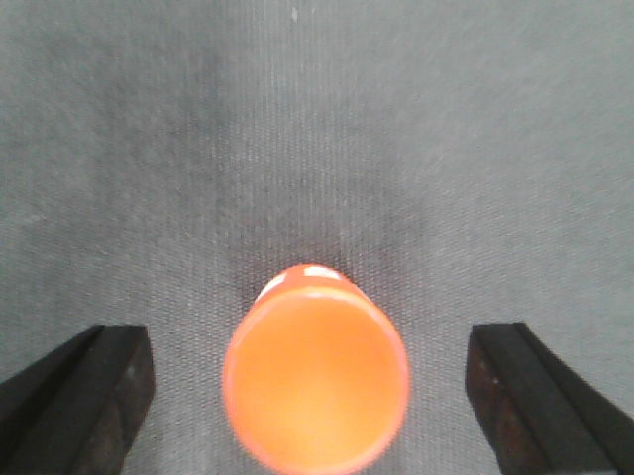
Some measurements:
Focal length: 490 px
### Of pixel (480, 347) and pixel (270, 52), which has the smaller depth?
Pixel (480, 347)

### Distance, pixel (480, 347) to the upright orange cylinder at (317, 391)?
4.0 centimetres

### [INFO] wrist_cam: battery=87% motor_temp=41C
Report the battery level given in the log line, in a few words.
87%

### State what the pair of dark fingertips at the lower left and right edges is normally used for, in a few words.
gripping objects

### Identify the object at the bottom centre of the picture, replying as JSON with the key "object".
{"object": "orange cylinder"}

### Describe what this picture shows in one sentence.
A smooth orange cylinder with a rounded outline sits on a dark grey surface between two dark gripper fingertips.

